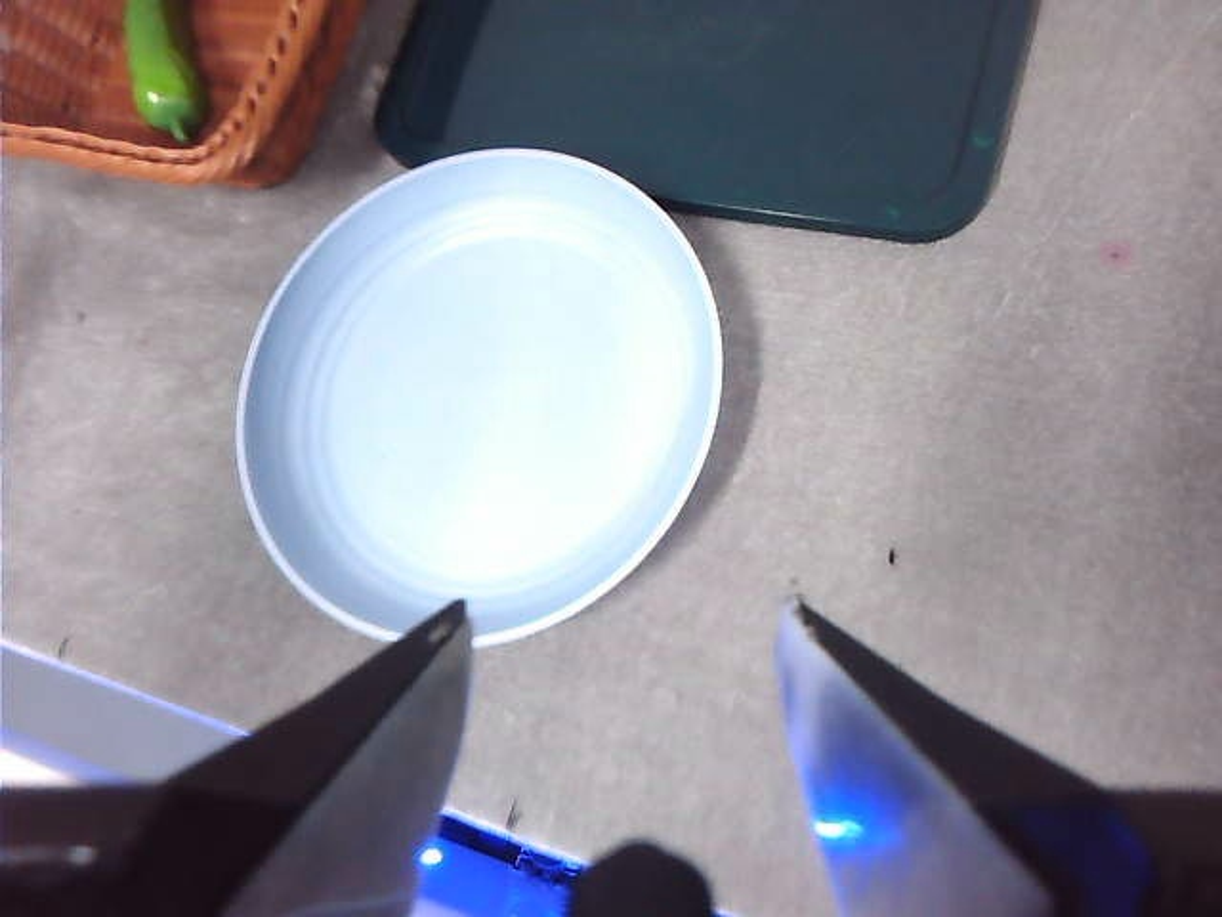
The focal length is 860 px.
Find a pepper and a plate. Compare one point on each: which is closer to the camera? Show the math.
Pepper: pixel (167, 86), depth: about 40.0 cm
Plate: pixel (482, 377), depth: about 35.5 cm
Comparison: 35.5 < 40.0
Closer to the camera: plate
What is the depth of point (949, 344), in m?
0.31
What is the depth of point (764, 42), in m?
0.35
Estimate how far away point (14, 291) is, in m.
0.43
